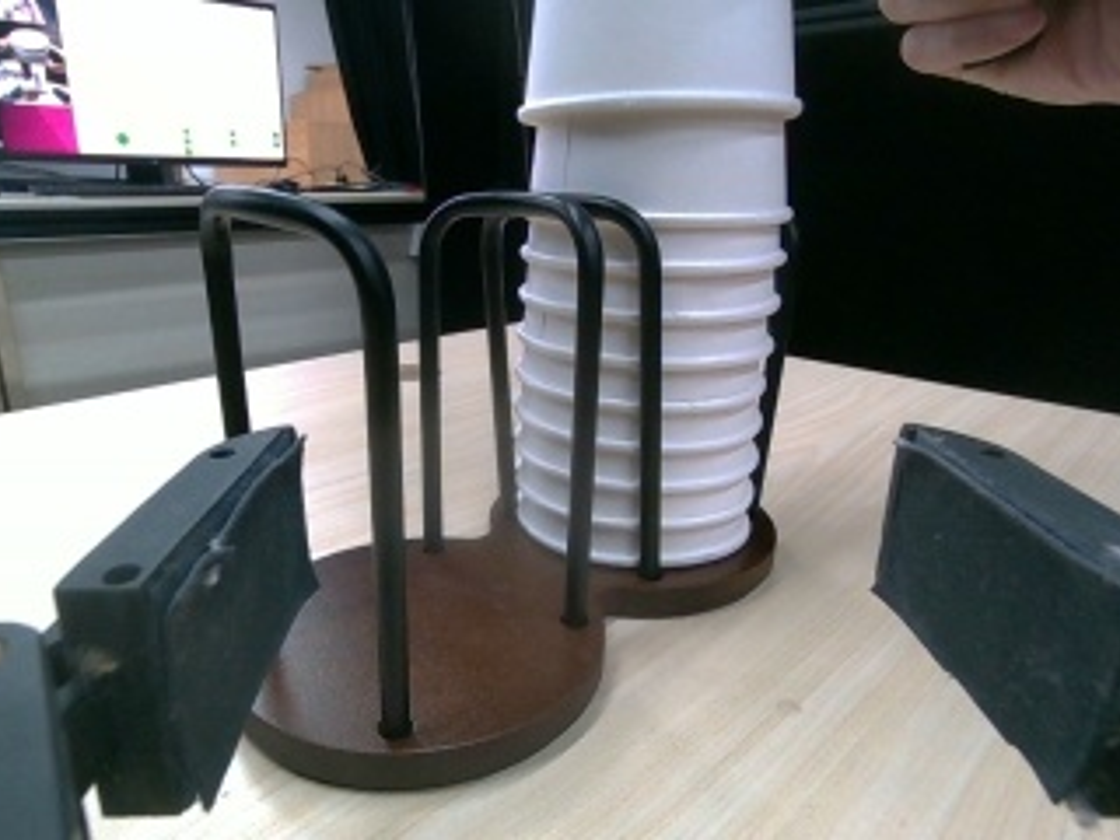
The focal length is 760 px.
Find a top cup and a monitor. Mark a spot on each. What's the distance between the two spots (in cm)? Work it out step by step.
Top cup: pixel (638, 47), depth ≈ 21.0 cm
Monitor: pixel (134, 82), depth ≈ 163.1 cm
Difference across the image ≈ 106.9 cm
Depth difference = 163.1 - 21.0 = 142.1 cm
Distance = √(difference across the image² + depth difference²) = √(106.9² + 142.1²) = 177.8 cm
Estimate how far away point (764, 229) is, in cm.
22.7
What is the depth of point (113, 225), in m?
1.302
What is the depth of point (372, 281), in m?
0.139
